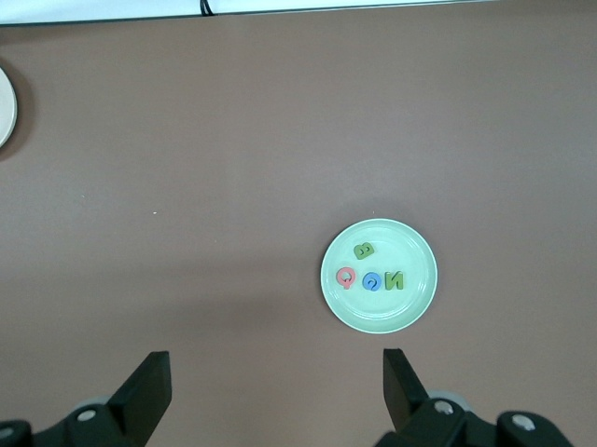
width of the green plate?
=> 197 millimetres
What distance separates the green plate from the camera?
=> 629 millimetres
